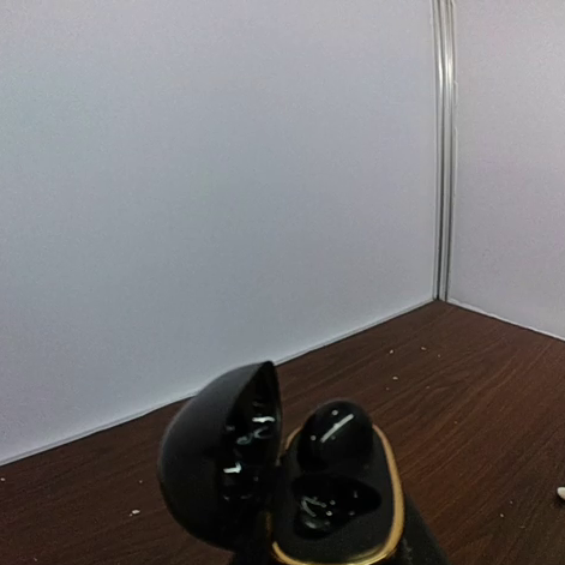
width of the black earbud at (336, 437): 1.5 cm
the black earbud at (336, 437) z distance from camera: 7.7 cm
